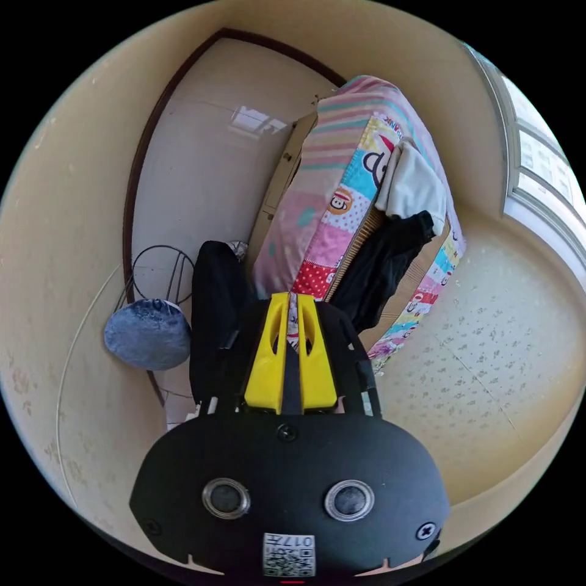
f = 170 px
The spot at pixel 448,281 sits 123.1 centimeters from the camera.
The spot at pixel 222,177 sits 67.9 centimeters from the camera.
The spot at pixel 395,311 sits 95.5 centimeters from the camera.
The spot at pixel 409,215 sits 41.9 centimeters from the camera.
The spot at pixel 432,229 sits 41.2 centimeters from the camera.
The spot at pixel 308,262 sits 47.0 centimeters from the camera.
